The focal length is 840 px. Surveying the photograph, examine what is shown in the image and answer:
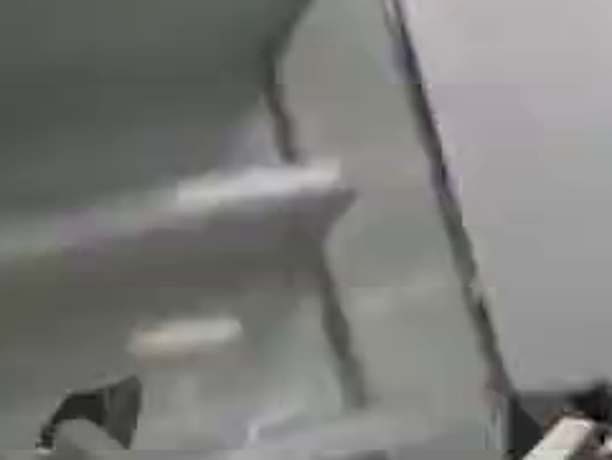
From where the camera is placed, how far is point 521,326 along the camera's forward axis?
5.936 ft

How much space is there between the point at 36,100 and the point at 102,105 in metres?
0.115

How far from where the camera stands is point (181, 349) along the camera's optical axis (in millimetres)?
1409

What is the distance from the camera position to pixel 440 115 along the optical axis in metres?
1.857

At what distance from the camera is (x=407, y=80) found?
109.9 cm

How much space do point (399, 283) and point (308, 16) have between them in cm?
49.2

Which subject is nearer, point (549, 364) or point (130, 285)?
point (130, 285)

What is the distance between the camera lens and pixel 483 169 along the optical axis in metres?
1.866

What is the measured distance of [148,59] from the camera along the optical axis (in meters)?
1.458

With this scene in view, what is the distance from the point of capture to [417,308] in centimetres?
116.0

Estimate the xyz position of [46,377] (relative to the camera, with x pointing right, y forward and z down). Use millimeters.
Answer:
(-419, 1341, 237)

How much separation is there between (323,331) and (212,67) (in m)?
0.521

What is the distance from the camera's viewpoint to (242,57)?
1.538 meters

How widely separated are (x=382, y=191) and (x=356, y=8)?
0.272 meters

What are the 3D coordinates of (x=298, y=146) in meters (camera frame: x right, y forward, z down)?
(-0.016, 1.511, -0.152)

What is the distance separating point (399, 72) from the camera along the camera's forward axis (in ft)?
3.661

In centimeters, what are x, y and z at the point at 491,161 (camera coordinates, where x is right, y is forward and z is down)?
(40.6, 187.5, -15.3)

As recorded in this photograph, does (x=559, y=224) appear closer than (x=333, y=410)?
No

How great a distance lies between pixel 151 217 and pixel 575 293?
1121mm

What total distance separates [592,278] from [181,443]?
3.323 feet

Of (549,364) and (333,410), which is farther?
(549,364)
